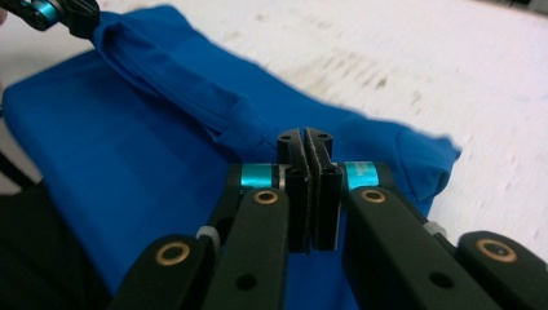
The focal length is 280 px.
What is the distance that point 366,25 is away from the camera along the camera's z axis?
33.2 cm

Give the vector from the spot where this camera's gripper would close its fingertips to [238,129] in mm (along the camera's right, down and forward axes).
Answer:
(-30, -21, 54)

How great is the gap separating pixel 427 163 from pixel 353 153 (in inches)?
1.66

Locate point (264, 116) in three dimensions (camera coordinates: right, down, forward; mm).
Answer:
(-7, -28, 211)

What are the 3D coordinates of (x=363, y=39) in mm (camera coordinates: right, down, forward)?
(99, -127, 308)

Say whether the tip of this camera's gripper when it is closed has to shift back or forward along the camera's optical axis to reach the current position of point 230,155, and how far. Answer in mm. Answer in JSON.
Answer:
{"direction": "forward", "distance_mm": 71}

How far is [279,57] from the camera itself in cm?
28.1

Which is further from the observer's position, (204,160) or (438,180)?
(204,160)

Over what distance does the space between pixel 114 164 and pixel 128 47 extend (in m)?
0.09

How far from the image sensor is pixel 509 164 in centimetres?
19.2

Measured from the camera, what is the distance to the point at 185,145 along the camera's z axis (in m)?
0.20

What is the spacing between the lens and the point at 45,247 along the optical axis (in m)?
0.30

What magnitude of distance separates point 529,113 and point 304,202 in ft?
0.82

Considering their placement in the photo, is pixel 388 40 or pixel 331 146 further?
pixel 388 40

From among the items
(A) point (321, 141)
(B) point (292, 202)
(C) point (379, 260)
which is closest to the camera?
(C) point (379, 260)

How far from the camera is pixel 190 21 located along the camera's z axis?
33.6cm

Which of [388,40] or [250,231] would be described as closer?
[250,231]

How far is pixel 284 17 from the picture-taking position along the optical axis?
1.131 feet

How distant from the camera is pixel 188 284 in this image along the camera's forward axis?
0.05 m

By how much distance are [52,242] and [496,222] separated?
15.80 inches

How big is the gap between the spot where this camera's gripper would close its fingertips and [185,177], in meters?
0.10

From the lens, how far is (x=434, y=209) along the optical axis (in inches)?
6.64

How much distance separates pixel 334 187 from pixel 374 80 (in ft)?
0.67

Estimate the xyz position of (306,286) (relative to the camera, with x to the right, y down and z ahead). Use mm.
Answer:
(15, 58, 123)

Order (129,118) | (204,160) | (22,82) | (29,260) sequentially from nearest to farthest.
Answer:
(204,160)
(129,118)
(22,82)
(29,260)

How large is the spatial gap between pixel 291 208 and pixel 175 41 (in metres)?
0.23

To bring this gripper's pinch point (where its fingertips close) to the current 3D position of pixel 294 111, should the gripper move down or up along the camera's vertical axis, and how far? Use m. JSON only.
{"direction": "up", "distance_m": 0.039}
